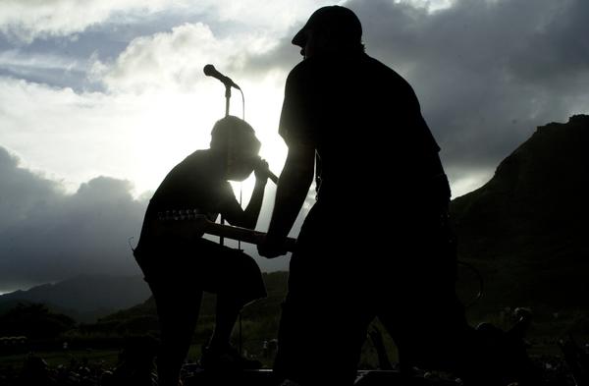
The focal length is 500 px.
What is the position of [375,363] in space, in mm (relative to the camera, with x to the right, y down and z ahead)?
(2146, 4527, 13281)

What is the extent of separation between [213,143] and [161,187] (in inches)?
32.2

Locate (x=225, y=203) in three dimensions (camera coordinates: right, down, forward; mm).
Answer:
(-801, 125, 5801)

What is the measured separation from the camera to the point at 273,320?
926 inches

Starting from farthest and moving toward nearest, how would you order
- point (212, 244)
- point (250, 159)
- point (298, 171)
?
point (250, 159), point (212, 244), point (298, 171)

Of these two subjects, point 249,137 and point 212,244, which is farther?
point 249,137

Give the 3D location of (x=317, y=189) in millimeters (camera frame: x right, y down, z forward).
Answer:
(126, -21, 2738)

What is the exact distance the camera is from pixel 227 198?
5746 millimetres

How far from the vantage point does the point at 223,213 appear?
590 cm

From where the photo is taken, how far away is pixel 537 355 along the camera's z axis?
13562 mm

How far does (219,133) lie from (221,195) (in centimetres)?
73

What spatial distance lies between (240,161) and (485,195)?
5886 centimetres

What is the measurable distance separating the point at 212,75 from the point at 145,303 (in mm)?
48639

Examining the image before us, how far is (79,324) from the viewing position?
31.9 meters

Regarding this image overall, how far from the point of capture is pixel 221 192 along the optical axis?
5.46 m

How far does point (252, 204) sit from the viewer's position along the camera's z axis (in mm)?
6023

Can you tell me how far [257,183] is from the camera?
603 centimetres

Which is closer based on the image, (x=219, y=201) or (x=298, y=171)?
(x=298, y=171)

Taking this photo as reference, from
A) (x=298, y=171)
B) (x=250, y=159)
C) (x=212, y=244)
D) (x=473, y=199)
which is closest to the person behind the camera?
(x=298, y=171)

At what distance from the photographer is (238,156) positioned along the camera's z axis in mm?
5633

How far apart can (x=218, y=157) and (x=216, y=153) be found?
2.1 inches

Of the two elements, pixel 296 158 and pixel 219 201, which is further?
pixel 219 201

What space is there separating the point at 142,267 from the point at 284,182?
2.77 metres
